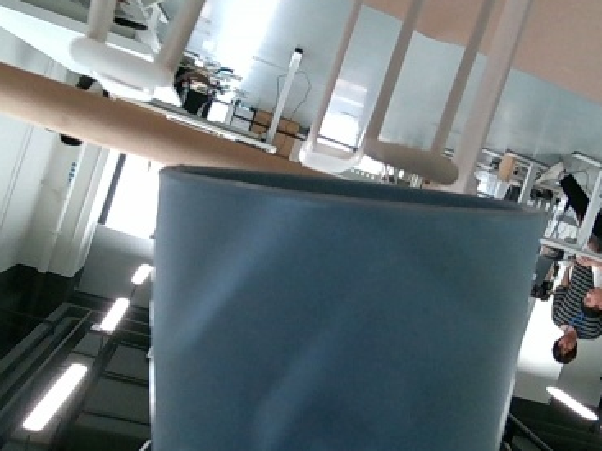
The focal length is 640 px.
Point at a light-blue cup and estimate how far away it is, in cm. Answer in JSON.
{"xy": [340, 318], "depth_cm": 9.4}
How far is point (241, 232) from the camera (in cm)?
9.5
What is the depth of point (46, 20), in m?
1.467
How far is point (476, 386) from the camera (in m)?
0.107
